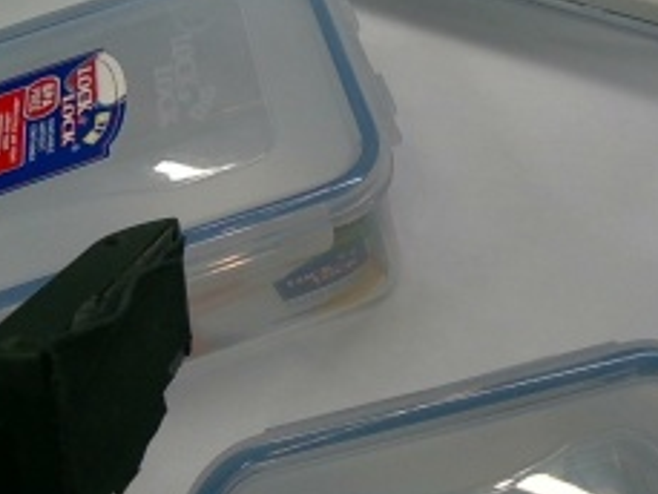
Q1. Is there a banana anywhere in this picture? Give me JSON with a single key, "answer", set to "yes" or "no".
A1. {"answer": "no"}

Q2. Pixel x=216, y=196 vs pixel x=147, y=478, which is nearer the lens?
A2. pixel x=216, y=196

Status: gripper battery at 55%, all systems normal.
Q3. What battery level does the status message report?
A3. The gripper battery is at 55%.

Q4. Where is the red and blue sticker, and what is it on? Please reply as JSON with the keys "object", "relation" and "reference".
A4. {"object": "red and blue sticker", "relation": "on", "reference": "top of a clear plastic container"}

Q5. From this vantage point, how far off is the lid at pixel x=512, y=466?
A5. approx. 17.9 cm

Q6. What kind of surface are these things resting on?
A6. They are resting on a plain, smooth, whitish surface.

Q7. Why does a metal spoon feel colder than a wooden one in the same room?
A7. Metal conducts heat away from your hand faster than wood does, so it feels colder.

